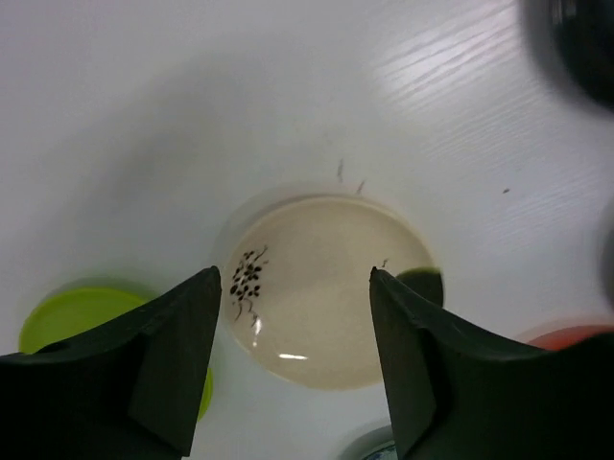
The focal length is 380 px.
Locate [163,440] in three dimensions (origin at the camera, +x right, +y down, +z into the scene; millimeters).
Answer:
(-39, 56, 99)

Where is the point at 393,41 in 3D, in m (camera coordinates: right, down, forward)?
(0.046, -0.105, 0.208)

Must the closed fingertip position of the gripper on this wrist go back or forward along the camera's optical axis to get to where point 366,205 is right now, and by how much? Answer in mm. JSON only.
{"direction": "forward", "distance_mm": 94}

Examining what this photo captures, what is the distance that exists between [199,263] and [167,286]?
0.106ft

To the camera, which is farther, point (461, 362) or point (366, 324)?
point (366, 324)

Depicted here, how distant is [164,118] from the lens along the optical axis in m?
0.231

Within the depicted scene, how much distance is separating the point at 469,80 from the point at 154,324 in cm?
20.8

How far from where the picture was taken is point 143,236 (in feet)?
0.858

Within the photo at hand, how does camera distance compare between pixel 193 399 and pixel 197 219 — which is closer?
pixel 193 399

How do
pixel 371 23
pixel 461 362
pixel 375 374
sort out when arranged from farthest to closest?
pixel 375 374 > pixel 371 23 > pixel 461 362

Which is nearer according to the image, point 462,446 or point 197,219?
point 462,446

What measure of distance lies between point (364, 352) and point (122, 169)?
0.702ft

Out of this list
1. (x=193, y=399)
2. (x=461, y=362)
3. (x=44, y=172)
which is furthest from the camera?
(x=44, y=172)

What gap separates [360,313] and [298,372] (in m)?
0.068

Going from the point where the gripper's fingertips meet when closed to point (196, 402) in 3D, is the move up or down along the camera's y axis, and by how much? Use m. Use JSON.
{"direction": "down", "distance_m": 0.042}

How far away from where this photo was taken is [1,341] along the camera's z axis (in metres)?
0.303

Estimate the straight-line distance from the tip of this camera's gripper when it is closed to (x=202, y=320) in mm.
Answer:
38

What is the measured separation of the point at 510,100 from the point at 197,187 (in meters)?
0.198

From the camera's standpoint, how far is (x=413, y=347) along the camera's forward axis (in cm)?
9.7

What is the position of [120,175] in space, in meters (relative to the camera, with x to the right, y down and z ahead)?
(-0.125, -0.036, 0.246)

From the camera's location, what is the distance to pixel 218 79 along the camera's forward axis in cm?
22.1

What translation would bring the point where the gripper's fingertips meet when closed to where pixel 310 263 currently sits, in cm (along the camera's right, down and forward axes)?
(0.7, 0.4, 11.0)

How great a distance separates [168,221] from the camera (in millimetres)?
257

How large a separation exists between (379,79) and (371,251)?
0.355 feet

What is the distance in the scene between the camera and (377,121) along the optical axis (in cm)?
22.5

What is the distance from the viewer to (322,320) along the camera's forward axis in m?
0.276

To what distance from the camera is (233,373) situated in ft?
0.988
